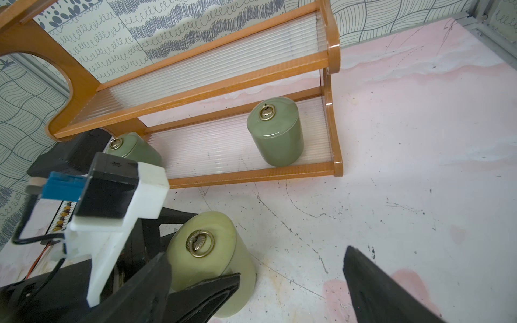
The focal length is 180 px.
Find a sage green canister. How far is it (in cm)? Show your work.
Position in the image: (273, 118)
Edge pixels: (252, 136), (301, 128)
Span in the image = √((301 - 252)² + (136 - 128)²) = 50 px
Physical span ≈ 6.9 cm
Distance from the camera = focal length · physical span / span in the image = 180 · 6.9 / 50 = 24.8 cm
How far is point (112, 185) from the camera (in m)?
0.110
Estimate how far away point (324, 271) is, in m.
0.219
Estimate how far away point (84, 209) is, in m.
0.107
